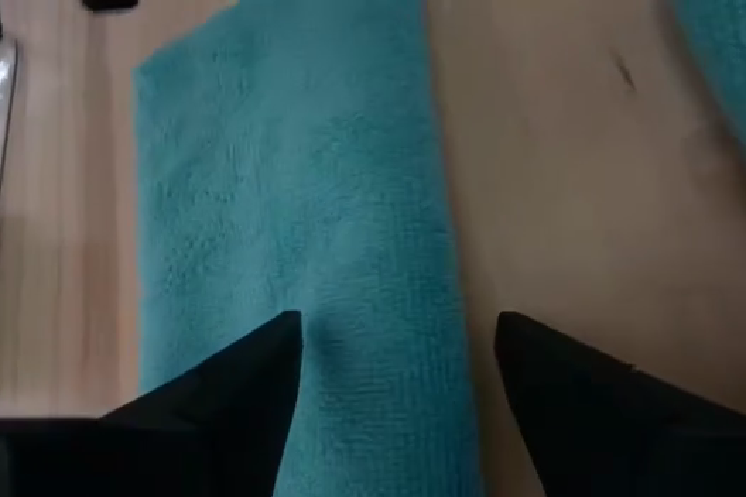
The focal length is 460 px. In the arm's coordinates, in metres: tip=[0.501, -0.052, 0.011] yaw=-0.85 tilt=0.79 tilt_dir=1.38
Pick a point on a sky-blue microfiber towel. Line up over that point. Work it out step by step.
Sky-blue microfiber towel: pixel (294, 213)
Spot straight below the gripper: (414, 339)
Offset right in the image: about -0.035 m
Offset up in the image: about 0.037 m
Image right, in the arm's axes = (cos(yaw), sin(yaw)) = (cos(-0.85), sin(-0.85)) = (0.660, -0.751)
Image up, in the arm's axes = (-sin(yaw), cos(yaw)) = (0.751, 0.660)
Move = offset right * image right + offset up * image up = -0.035 * (0.660, -0.751) + 0.037 * (0.751, 0.660) = (0.005, 0.051) m
Target = tip + move = (0.501, -0.052) + (0.005, 0.051) = (0.506, -0.001) m
Distance to move = sqrt(0.005^2 + 0.051^2) = 0.051 m
Lined up to begin with (within 0.02 m)? 0.051 >= 0.02, so no
